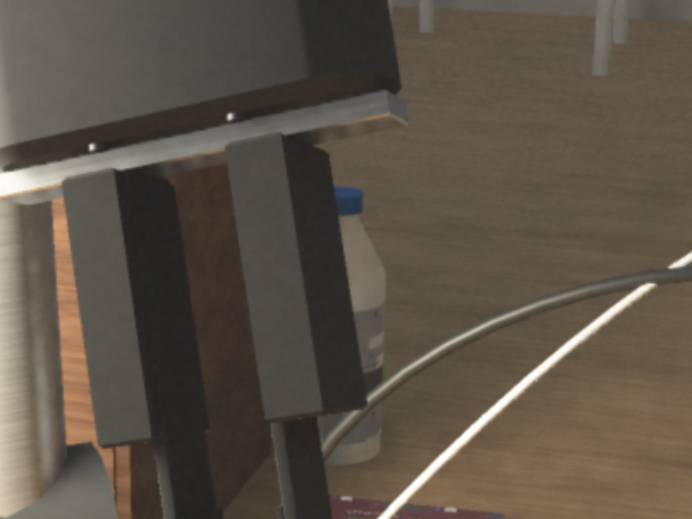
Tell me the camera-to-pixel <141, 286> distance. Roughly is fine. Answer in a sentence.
The range from the camera to pixel <141, 286> is 35 cm.
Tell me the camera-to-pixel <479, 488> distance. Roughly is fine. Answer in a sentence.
The range from the camera to pixel <479, 488> is 106 cm.
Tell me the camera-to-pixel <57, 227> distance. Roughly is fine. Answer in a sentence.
The range from the camera to pixel <57, 227> is 82 cm.
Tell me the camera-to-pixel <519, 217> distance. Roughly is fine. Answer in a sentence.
The range from the camera to pixel <519, 217> is 174 cm.
